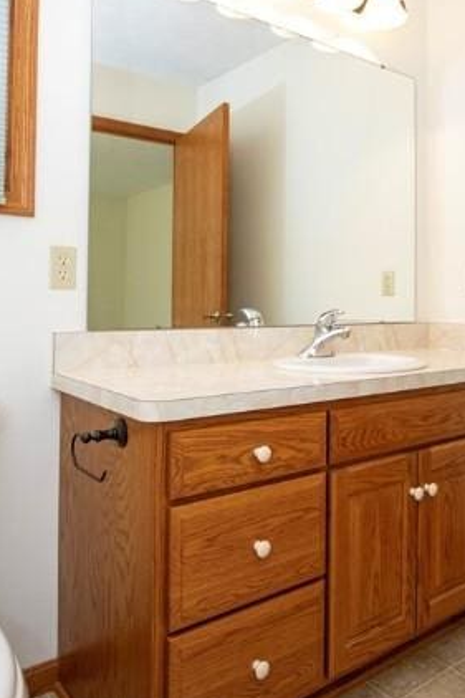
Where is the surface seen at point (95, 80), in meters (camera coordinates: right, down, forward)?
(-0.36, -0.70, 1.50)

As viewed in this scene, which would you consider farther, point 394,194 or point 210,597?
point 394,194

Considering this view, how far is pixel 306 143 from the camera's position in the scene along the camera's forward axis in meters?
1.92

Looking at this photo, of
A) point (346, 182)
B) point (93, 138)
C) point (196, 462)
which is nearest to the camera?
point (196, 462)

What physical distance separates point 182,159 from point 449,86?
1180 mm

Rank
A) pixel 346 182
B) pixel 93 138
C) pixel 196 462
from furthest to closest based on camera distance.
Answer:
pixel 346 182, pixel 93 138, pixel 196 462

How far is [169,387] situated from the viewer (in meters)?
1.22

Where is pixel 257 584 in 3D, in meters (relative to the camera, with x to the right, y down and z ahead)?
(0.05, 0.46, 1.25)

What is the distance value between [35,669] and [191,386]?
86cm

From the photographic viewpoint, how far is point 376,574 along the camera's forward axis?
1.45 metres

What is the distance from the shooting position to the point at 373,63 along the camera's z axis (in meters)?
2.06

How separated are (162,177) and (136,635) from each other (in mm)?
1093

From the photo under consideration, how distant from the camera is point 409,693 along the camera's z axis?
1.54m

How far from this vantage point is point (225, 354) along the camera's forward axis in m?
1.76

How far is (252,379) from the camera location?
1339 millimetres

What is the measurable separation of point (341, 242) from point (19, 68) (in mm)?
1149

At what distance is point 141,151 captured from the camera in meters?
1.59

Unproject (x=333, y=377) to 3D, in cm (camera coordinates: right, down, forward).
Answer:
(24, 6, 138)

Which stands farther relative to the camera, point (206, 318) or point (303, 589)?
point (206, 318)

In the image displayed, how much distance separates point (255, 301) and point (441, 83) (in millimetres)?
1216

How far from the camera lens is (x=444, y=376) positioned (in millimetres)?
1533

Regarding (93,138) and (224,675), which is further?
(93,138)

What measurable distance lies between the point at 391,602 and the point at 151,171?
126 centimetres
